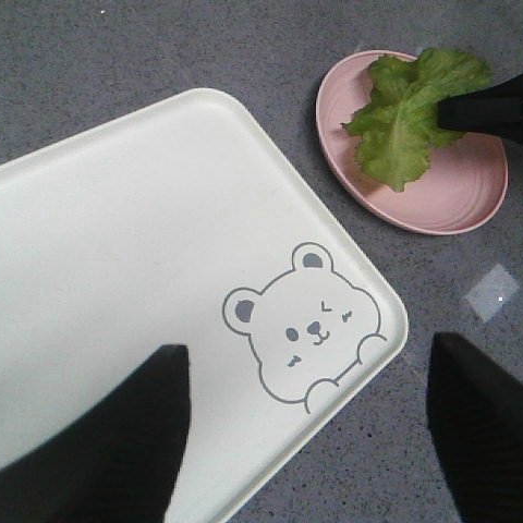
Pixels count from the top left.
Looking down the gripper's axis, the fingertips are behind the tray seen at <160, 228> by 26.6cm.
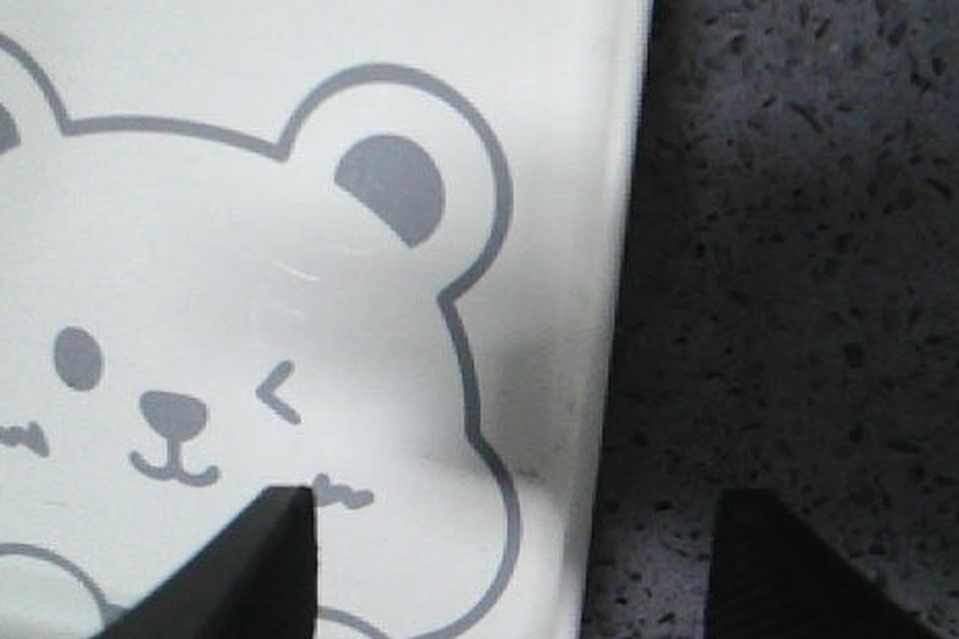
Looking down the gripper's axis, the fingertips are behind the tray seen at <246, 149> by 5.1cm.
